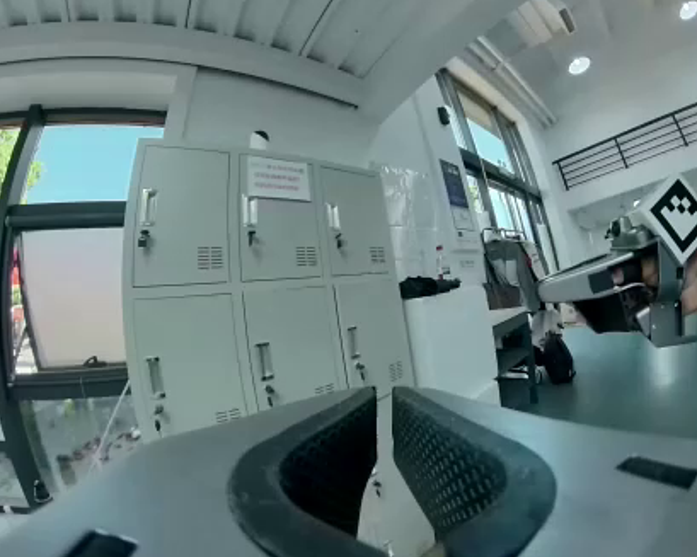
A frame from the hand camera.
[request] Distance between the lockers at pixel (254, 290) and the spot at pixel (583, 402) please
[reply] 2.3m
[request] distance camera the lockers at pixel (254, 290)
[reply] 0.8m
[request] Who is nearer to the camera, the spot at pixel (590, 348) or the spot at pixel (212, 203)?
[reply] The spot at pixel (212, 203)
[request] Distance of the spot at pixel (530, 189) from the lens?
[reply] 4.1m
